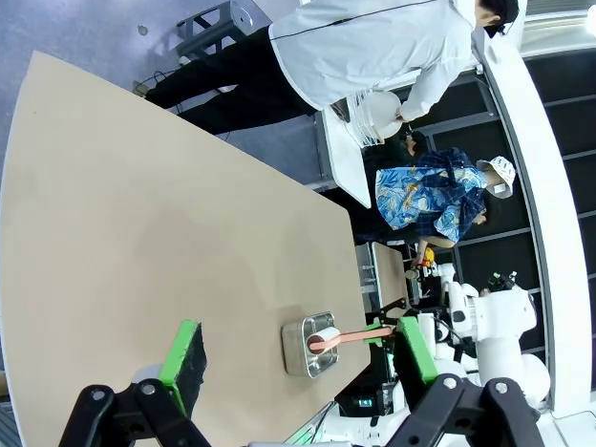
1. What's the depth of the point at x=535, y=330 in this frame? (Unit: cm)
Approx. 360.6 centimetres.
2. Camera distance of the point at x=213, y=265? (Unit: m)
Approx. 0.534 metres.
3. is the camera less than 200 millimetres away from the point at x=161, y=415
Yes.
